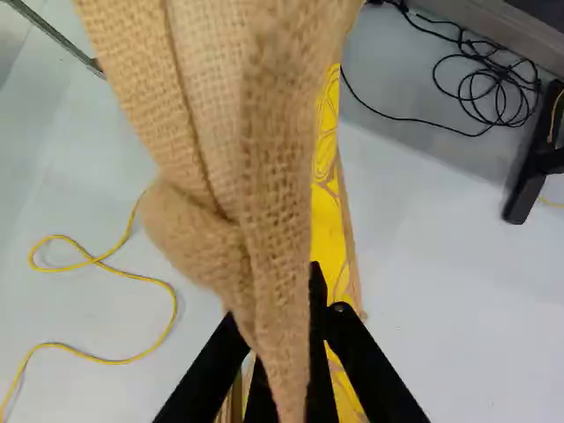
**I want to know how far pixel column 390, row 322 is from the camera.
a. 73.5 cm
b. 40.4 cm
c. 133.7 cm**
a. 73.5 cm

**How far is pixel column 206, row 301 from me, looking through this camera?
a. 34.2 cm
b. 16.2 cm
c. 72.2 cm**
c. 72.2 cm

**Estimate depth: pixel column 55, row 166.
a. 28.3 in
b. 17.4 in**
a. 28.3 in

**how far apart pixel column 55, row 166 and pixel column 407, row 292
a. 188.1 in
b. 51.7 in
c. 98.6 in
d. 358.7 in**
b. 51.7 in

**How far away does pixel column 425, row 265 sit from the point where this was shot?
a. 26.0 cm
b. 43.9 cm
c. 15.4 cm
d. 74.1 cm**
d. 74.1 cm

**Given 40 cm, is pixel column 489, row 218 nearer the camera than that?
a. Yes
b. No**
b. No

